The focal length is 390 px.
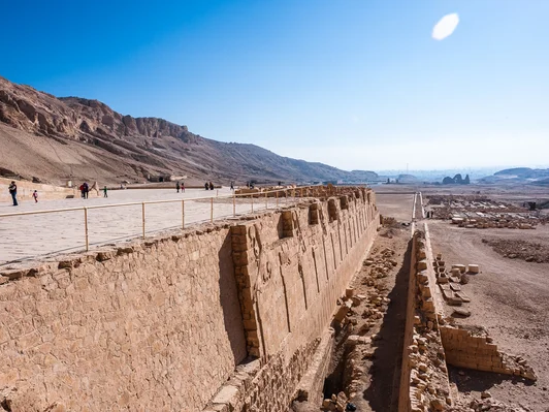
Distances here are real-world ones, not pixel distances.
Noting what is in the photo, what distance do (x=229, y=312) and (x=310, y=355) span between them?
512 centimetres

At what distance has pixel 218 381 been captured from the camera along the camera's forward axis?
25.7 ft

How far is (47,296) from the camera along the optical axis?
4787 millimetres

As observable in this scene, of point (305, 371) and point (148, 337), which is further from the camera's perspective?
point (305, 371)

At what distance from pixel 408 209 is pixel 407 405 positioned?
2979 inches

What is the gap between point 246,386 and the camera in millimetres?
8178

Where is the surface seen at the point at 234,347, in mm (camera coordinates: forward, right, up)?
(8790, -902, -3202)

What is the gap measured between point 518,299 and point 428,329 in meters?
11.9

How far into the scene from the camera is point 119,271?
5981 millimetres

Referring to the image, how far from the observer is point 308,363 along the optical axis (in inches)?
489

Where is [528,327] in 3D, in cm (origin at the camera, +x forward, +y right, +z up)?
(1683, 1089, -522)

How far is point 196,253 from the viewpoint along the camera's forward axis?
8006mm

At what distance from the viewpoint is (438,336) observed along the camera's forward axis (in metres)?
12.0

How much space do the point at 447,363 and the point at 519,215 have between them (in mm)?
63737

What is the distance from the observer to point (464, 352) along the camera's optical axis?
13.2 m

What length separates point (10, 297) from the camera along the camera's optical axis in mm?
4362

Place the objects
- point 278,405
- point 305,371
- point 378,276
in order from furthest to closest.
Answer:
1. point 378,276
2. point 305,371
3. point 278,405

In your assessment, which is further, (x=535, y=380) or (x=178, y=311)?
(x=535, y=380)

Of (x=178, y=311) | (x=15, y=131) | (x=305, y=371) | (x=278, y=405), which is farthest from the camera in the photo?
(x=15, y=131)

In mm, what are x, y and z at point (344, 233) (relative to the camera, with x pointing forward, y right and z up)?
(21518, 3835, -1542)

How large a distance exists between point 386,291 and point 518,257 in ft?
60.7

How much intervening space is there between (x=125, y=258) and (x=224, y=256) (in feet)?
10.2

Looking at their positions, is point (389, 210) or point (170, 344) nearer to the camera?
point (170, 344)
